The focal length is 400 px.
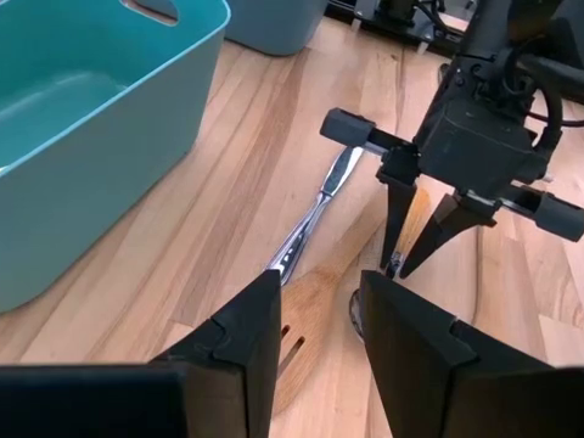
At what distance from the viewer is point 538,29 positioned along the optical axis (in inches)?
7.44

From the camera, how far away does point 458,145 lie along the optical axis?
0.206 meters

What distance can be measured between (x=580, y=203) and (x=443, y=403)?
48.9cm

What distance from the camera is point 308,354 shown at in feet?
0.826

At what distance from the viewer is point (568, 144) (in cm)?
52.4

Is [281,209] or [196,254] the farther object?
[281,209]

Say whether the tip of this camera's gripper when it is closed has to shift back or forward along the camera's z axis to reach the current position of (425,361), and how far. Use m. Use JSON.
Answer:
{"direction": "back", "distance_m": 0.043}

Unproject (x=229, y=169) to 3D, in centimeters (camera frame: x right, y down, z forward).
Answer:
(-5.6, -4.4, 35.0)

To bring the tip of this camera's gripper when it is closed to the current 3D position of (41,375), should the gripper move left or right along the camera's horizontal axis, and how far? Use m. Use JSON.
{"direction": "left", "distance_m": 0.032}

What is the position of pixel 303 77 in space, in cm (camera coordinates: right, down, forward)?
(1.4, -17.1, 47.5)

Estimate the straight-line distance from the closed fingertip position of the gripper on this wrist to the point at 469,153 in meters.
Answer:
0.139

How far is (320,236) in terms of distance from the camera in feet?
1.063

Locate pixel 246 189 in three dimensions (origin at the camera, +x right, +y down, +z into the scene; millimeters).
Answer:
(-39, -26, 339)

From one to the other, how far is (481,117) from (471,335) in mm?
181

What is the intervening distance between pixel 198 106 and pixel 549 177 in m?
0.406

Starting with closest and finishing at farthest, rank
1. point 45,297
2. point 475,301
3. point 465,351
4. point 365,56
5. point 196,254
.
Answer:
point 465,351 → point 45,297 → point 196,254 → point 475,301 → point 365,56

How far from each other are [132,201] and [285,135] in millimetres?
171

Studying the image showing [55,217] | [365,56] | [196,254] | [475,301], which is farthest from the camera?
[365,56]

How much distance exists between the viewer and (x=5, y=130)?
0.314 m

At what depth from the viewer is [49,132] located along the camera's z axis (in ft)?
1.065

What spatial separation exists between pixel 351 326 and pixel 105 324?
0.531ft

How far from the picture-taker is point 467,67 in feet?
0.794

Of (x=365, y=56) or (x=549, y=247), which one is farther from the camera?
(x=365, y=56)

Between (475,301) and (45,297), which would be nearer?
(45,297)

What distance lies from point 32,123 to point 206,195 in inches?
6.28

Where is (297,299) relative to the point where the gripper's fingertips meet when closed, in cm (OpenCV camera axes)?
(-0.5, 3.6, 16.3)

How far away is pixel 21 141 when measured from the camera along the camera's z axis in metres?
0.311
